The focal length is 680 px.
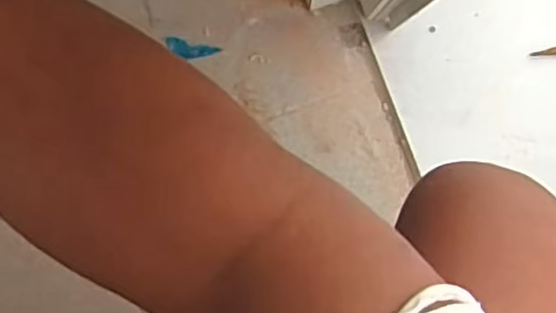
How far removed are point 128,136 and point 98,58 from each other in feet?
0.107

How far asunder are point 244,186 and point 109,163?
4.8 centimetres

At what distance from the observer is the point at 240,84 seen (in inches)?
26.68

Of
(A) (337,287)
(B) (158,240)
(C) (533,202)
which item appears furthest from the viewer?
(C) (533,202)

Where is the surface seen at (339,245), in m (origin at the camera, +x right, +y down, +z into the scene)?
(0.021, 0.030, 0.230)

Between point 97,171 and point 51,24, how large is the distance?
0.184ft

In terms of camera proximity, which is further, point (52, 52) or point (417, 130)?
point (417, 130)

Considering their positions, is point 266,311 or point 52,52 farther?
point 52,52

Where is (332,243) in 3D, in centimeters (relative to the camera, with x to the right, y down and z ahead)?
(1.9, 2.9, 23.0)

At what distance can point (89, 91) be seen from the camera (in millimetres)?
246

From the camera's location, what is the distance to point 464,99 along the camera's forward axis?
2.192 feet

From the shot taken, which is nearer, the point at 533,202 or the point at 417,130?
the point at 533,202

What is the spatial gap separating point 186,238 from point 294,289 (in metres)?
0.044

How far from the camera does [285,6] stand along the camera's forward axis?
0.667m

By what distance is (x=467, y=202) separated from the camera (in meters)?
0.353

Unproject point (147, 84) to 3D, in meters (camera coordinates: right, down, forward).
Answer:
(-0.046, -0.025, 0.248)

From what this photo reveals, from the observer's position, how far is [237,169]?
0.778 ft

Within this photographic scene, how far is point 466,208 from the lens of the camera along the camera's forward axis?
0.352 metres

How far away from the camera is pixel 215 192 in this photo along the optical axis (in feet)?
0.771

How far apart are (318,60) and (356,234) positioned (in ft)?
1.472

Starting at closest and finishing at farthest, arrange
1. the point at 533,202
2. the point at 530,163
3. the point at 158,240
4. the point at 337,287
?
the point at 337,287
the point at 158,240
the point at 533,202
the point at 530,163

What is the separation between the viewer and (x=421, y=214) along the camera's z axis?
1.233ft
